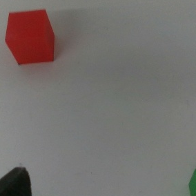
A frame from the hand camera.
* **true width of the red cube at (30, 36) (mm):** 70
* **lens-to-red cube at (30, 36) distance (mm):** 403
